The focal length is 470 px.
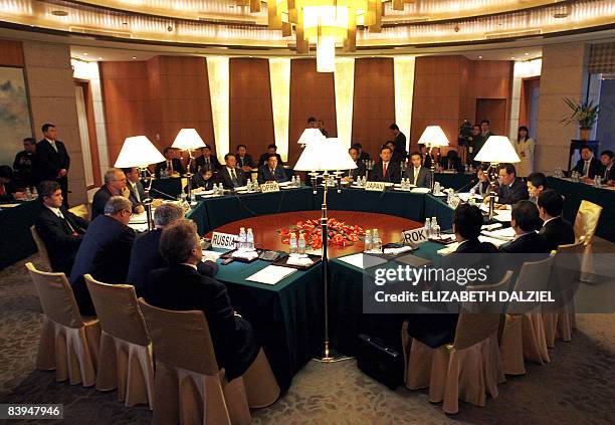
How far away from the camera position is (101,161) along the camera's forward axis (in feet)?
38.8

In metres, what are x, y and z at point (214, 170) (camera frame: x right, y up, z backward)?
(-1.76, 0.80, -8.80)

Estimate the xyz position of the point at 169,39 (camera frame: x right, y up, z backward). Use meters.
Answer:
(-2.59, 3.24, -8.75)

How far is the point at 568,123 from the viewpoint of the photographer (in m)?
8.94

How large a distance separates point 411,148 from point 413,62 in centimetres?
197

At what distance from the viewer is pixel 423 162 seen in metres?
8.83

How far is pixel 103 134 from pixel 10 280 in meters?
6.94

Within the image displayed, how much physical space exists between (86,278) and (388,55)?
30.4 feet

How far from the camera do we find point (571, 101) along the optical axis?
892cm

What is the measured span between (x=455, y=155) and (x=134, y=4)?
634 cm

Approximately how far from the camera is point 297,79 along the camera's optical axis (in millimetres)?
11094

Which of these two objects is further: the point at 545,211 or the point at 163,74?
the point at 163,74

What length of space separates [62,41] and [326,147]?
6.82 meters

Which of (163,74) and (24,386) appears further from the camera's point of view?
(163,74)

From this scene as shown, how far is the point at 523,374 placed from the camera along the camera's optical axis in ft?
11.1

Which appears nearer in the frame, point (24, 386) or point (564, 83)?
point (24, 386)

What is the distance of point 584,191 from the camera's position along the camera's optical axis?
268 inches

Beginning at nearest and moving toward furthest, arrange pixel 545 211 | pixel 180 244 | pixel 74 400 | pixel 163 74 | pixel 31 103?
pixel 180 244, pixel 74 400, pixel 545 211, pixel 31 103, pixel 163 74

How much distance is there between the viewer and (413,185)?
6.79m

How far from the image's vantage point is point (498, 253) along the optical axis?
3.08 meters

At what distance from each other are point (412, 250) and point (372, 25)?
2444mm

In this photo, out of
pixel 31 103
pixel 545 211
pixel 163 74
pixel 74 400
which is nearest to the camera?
pixel 74 400

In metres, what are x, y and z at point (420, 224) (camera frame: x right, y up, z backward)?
(1.41, -0.15, -5.83)
